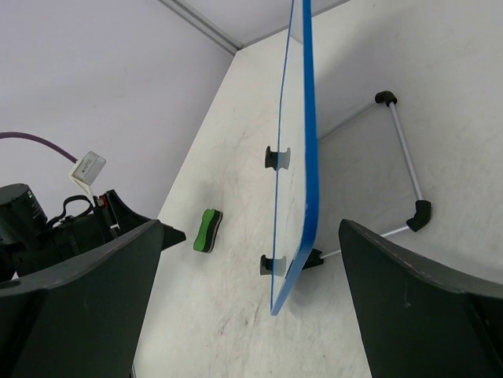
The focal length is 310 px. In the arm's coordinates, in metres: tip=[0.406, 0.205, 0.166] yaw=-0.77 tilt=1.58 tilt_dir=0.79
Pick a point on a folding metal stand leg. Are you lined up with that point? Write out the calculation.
Folding metal stand leg: pixel (387, 98)
Going straight down, the gripper lands at: (410, 301)
Offset right in the picture ~ 0.051 m (measured parallel to the ground, though from here the point appears left of the landing spot)
Offset up in the picture ~ 0.190 m
Picture right, in the arm's axes = (cos(yaw), sin(yaw)) = (cos(-0.77), sin(-0.77)) = (0.718, -0.696)
Picture up, in the arm's axes = (-sin(yaw), cos(yaw)) = (0.696, 0.718)
Move = offset right * picture right + offset up * picture up = 0.051 * (0.718, -0.696) + 0.190 * (0.696, 0.718) = (0.169, 0.101) m
New position = tip + move = (0.406, 0.205) + (0.169, 0.101) = (0.575, 0.306) m
Length of the move = sqrt(0.169**2 + 0.101**2) = 0.197 m
Lined up (within 0.02 m)? 0.197 >= 0.02, so no
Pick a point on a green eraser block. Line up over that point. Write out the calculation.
Green eraser block: pixel (212, 216)
Going straight down, the gripper lands at: (410, 301)
Offset right in the picture ~ -0.256 m
Offset up in the picture ~ 0.208 m
Picture right, in the arm's axes = (cos(yaw), sin(yaw)) = (cos(-0.77), sin(-0.77)) = (0.718, -0.696)
Picture up, in the arm's axes = (-sin(yaw), cos(yaw)) = (0.696, 0.718)
Move = offset right * picture right + offset up * picture up = -0.256 * (0.718, -0.696) + 0.208 * (0.696, 0.718) = (-0.039, 0.328) m
New position = tip + move = (0.406, 0.205) + (-0.039, 0.328) = (0.367, 0.533) m
Length of the move = sqrt((-0.039)**2 + 0.328**2) = 0.330 m
Lined up before moving (within 0.02 m)? 0.330 >= 0.02, so no
